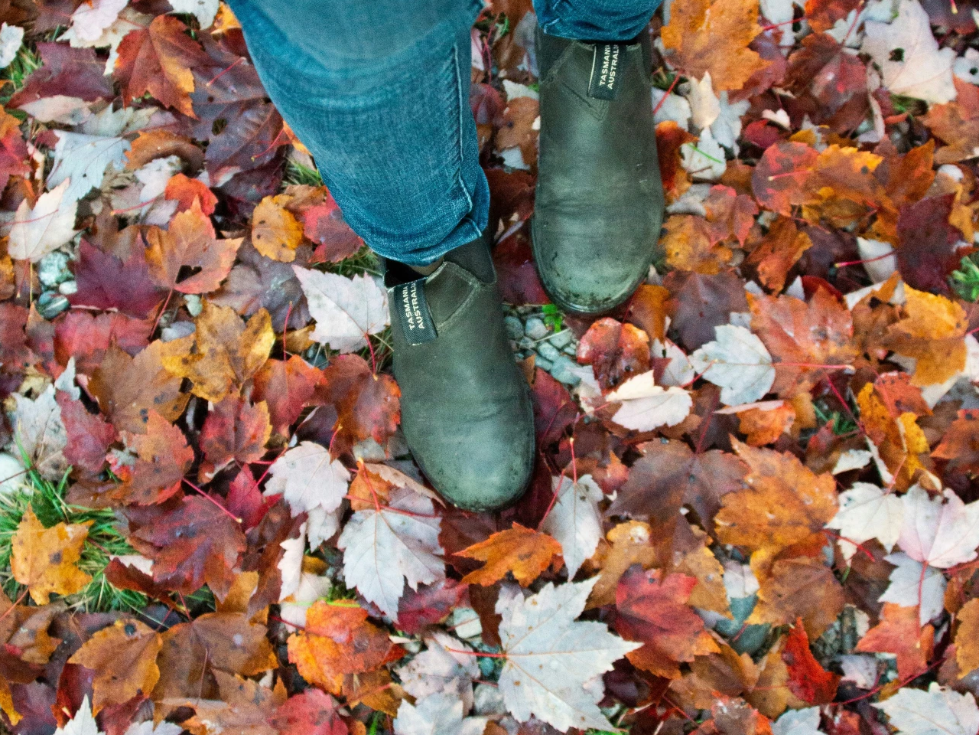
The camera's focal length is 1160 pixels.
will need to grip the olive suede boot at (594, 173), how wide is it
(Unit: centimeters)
9.1
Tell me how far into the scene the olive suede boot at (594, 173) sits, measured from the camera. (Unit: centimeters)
88.4
